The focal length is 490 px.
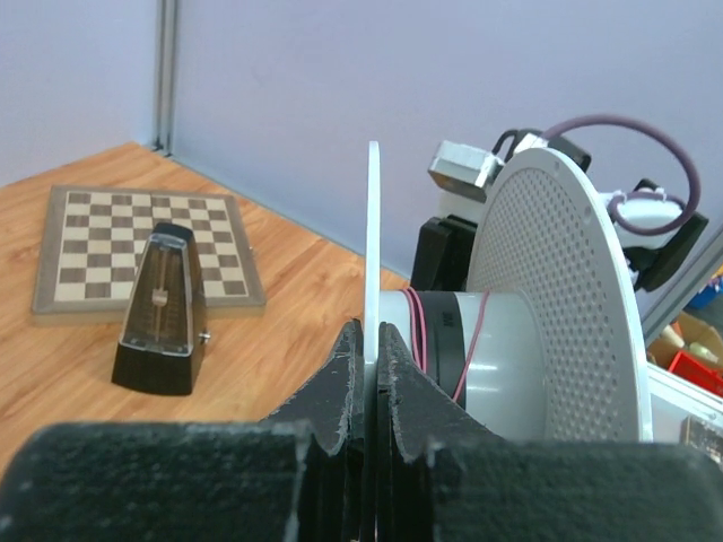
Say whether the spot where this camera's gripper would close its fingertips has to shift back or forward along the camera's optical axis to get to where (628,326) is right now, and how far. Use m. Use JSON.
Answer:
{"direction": "back", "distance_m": 0.032}

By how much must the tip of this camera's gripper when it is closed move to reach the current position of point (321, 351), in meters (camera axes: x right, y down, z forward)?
(-0.060, 0.097, 0.553)

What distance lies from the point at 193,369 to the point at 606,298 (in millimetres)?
536

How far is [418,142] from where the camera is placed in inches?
33.60

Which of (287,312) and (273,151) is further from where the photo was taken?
(273,151)

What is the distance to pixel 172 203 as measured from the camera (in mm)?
828

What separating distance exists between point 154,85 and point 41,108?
0.248 meters

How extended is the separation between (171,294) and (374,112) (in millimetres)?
506

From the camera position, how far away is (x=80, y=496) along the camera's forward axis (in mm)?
31

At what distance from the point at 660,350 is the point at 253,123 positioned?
197.3 centimetres

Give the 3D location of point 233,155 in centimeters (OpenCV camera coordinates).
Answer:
(-26.6, -24.0, 102.3)

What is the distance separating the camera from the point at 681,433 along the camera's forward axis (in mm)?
772

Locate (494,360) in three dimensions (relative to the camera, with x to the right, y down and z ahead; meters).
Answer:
(0.046, 0.031, 0.167)

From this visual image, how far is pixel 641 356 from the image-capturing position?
0.114 metres

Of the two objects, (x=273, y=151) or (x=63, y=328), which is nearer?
(x=63, y=328)

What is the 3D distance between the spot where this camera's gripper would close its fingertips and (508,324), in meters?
0.056

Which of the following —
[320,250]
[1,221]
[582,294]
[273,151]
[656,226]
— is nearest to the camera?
[582,294]

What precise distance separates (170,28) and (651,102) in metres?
0.834

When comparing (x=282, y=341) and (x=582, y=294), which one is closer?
(x=582, y=294)

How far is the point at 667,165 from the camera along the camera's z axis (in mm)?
713

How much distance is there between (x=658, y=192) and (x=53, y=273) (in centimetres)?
76.3

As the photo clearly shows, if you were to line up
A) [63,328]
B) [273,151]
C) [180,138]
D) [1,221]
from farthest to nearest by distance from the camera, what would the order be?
[180,138] > [273,151] > [1,221] > [63,328]

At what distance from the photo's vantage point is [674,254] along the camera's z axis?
0.594 meters

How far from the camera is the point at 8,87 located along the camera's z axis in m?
0.720

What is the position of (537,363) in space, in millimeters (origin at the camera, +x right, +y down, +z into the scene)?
(61, 32, 166)

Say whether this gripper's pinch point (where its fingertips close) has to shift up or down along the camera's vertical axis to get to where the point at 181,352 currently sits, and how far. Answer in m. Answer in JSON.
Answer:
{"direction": "down", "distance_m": 0.073}

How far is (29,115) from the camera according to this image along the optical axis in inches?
30.41
